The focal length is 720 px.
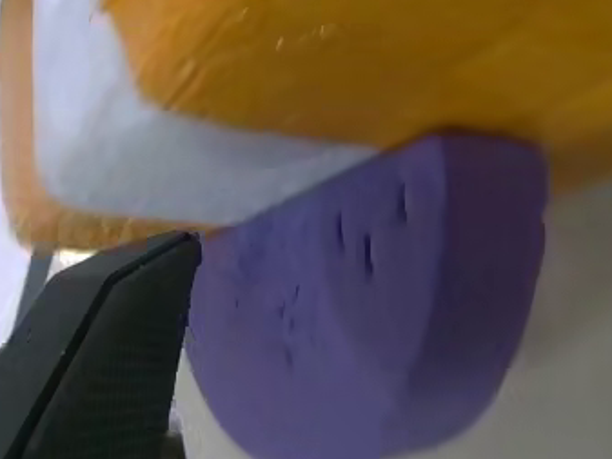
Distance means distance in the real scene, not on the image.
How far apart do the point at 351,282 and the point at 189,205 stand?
0.036 metres

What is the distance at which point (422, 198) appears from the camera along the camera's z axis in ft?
0.371

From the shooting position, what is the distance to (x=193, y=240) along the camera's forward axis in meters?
0.095

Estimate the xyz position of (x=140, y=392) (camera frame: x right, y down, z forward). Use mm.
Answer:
(-18, 18, 80)

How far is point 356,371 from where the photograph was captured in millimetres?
133

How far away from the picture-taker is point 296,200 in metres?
0.148

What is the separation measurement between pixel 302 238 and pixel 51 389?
8.6 centimetres

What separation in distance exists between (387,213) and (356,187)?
11 mm

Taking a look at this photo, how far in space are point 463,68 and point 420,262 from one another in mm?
35

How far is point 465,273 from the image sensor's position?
0.371 feet

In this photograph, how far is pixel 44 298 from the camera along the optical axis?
0.255ft

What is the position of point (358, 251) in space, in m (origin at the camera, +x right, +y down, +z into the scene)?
(0.010, 0.004, 0.130)

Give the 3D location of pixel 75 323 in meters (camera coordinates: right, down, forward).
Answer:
(-0.022, 0.009, 0.072)

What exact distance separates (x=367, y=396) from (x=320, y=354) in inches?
0.66

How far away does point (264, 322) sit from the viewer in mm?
165

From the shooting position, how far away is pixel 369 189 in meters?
0.126

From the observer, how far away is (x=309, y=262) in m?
0.146
